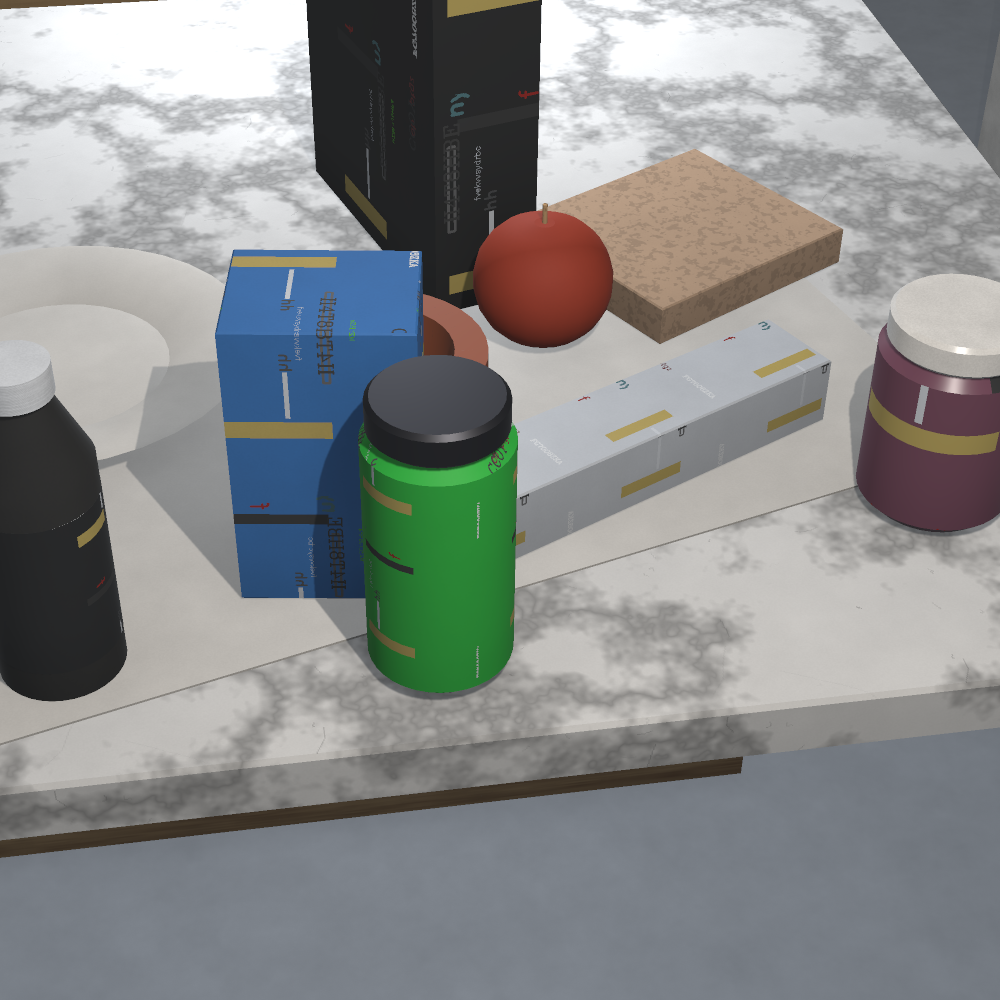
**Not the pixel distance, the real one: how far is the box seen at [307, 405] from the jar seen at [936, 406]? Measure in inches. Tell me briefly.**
About 10.5 in.

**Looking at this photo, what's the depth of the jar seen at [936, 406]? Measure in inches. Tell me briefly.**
Roughly 30.4 in from the viewpoint.

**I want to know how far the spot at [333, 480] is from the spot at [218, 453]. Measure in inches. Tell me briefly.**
About 5.4 in apart.

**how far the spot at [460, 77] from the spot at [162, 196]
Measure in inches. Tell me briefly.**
Approximately 9.8 in.

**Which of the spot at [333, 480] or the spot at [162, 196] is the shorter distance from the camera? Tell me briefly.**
It looks like the spot at [333, 480] is nearer.

